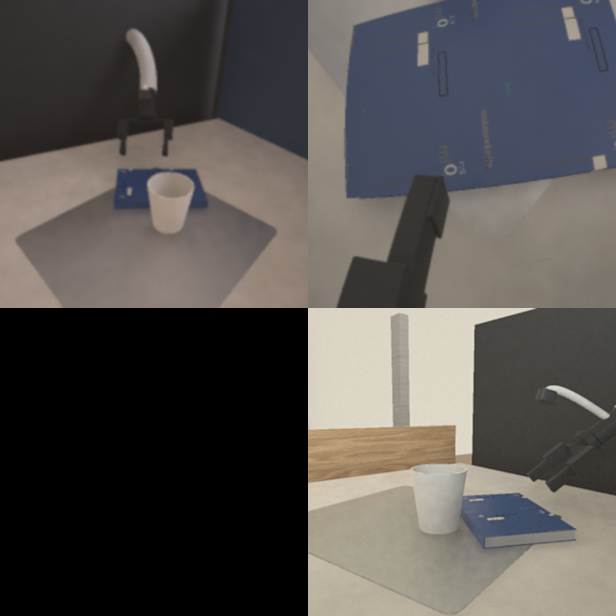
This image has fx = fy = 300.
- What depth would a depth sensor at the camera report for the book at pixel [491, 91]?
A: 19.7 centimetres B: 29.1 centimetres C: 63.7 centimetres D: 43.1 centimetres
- A
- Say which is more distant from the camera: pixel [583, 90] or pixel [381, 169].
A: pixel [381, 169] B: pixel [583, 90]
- A
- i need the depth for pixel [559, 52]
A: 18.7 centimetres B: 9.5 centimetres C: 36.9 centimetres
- A
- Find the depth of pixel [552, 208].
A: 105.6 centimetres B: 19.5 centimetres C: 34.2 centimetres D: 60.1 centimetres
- B
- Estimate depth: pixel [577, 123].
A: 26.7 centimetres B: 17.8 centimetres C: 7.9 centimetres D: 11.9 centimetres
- B
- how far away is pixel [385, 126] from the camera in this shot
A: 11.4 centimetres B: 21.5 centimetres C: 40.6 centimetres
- B
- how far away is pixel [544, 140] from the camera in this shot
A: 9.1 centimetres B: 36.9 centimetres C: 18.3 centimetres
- C
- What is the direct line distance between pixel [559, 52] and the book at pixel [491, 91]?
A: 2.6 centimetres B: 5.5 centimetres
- B
